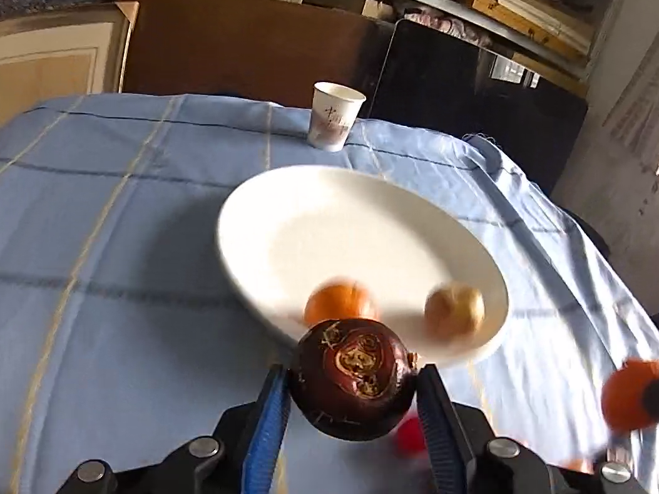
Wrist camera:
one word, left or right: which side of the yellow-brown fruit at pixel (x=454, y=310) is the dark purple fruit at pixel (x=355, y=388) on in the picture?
left
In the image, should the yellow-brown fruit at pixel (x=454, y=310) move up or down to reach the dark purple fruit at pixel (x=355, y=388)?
down
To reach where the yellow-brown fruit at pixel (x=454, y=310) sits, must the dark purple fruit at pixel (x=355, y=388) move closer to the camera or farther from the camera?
farther
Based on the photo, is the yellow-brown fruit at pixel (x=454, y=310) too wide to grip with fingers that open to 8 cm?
no
